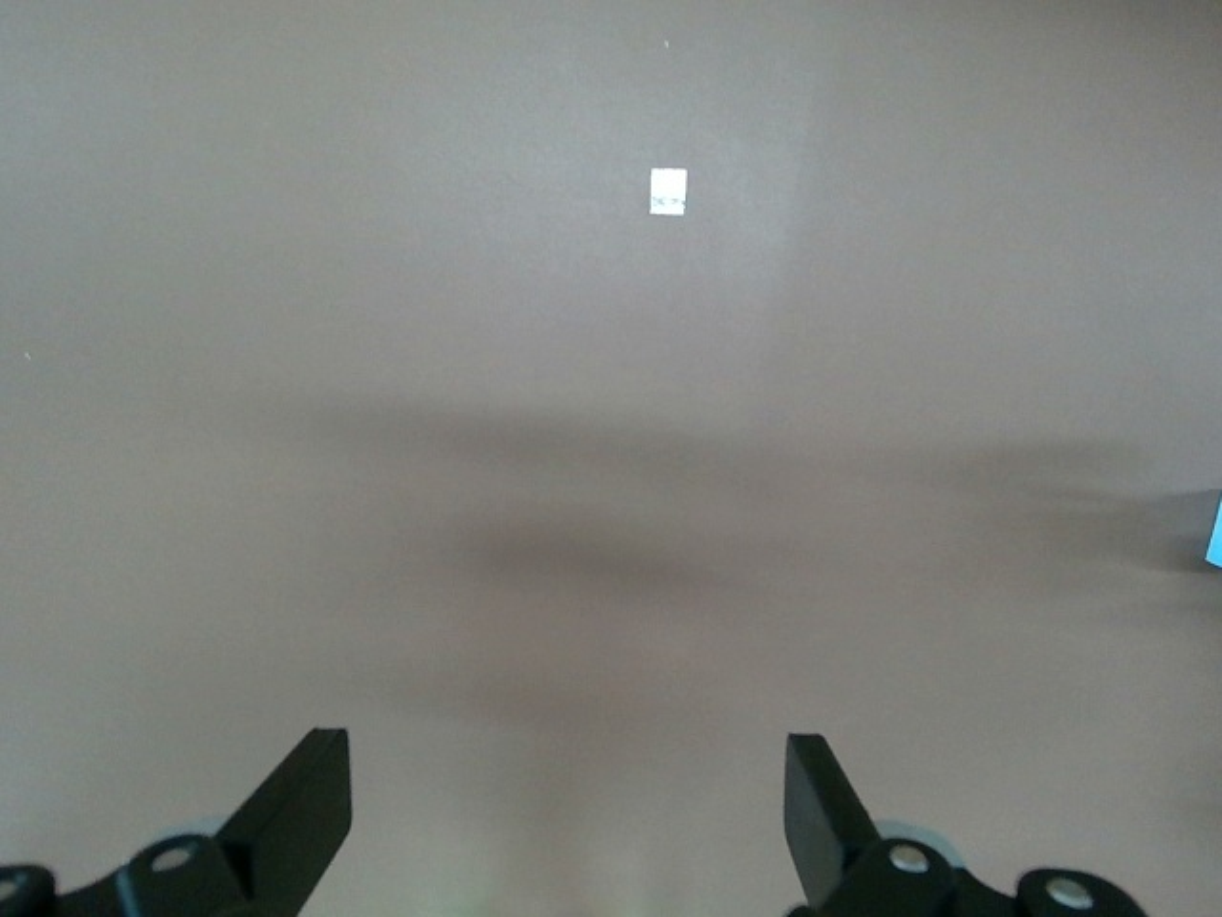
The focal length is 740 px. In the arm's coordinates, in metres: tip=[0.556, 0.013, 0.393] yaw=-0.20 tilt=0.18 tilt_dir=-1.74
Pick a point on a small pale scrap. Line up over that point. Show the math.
Small pale scrap: pixel (669, 182)
Spot straight below the gripper: (598, 408)
Error right in the image ≈ 0.053 m
Error up in the image ≈ 0.156 m
Image right, in the arm's axes = (cos(yaw), sin(yaw)) = (cos(-0.20), sin(-0.20)) = (0.980, -0.199)
Image up, in the arm's axes = (-sin(yaw), cos(yaw)) = (0.199, 0.980)
Move = error right * image right + error up * image up = 0.053 * (0.980, -0.199) + 0.156 * (0.199, 0.980) = (0.083, 0.142) m
Target = tip + move = (0.556, 0.013) + (0.083, 0.142) = (0.639, 0.155) m
Distance to move = sqrt(0.083^2 + 0.142^2) = 0.164 m
Lined up before the move (within 0.02 m)? 0.164 >= 0.02, so no
